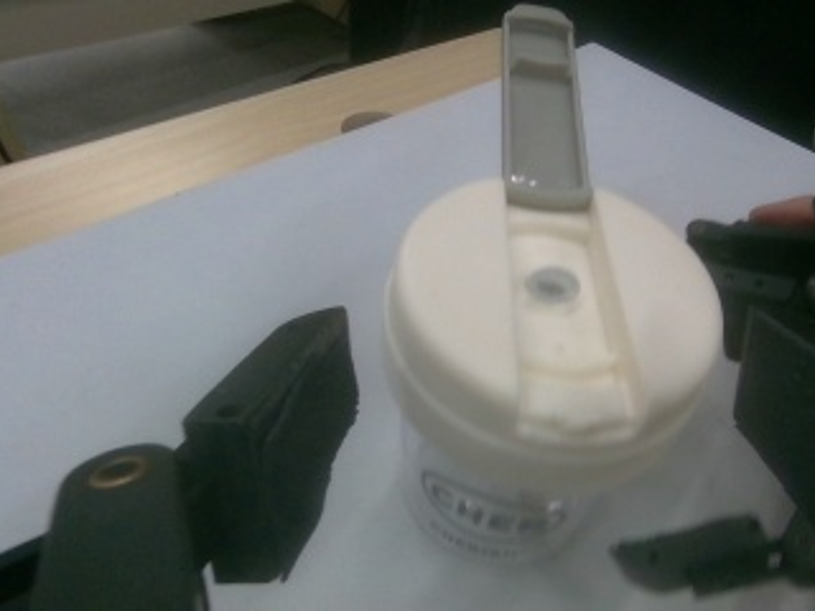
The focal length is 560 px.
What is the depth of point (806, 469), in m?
0.080
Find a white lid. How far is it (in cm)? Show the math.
Position in the image: (553, 306)
Endpoints: (385, 322), (714, 354)
Size in pixels = √((714 - 385)² + (354 - 322)²) = 331 px
Physical size ≈ 7.3 cm
Distance = focal length · physical size / size in pixels = 560 · 7.3 / 331 = 12.4 cm
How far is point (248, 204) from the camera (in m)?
0.304
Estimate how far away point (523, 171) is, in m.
0.154
